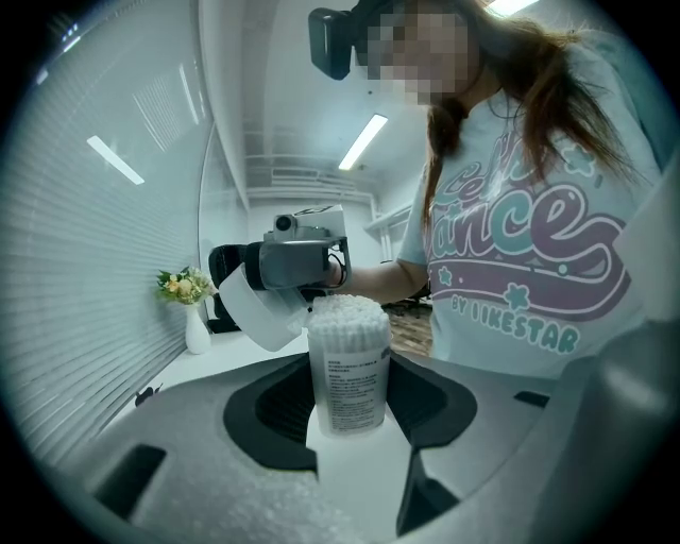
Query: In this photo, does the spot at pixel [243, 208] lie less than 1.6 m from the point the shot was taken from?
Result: no
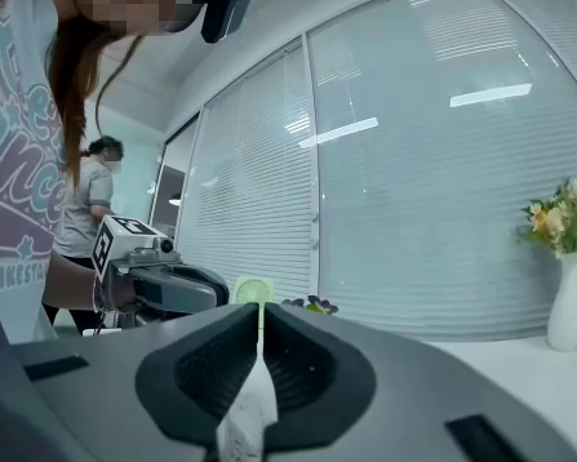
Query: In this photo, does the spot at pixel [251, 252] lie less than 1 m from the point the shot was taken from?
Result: yes
